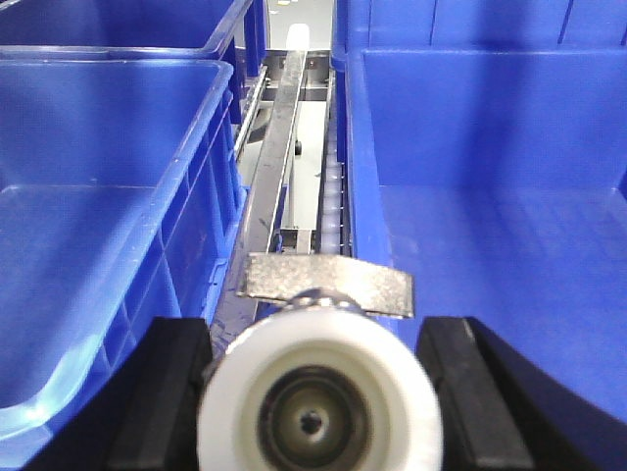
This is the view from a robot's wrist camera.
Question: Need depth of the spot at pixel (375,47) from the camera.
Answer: 52.8 centimeters

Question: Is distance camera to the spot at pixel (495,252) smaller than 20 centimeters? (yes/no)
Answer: no

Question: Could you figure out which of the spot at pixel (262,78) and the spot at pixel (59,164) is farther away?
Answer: the spot at pixel (262,78)

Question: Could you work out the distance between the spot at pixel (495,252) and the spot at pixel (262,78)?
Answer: 57.2 centimeters

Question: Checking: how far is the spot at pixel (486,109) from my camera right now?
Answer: 52.2 centimeters

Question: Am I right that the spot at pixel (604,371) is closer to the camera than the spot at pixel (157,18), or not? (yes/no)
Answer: yes

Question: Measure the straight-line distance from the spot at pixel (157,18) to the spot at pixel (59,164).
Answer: 46.1 centimeters

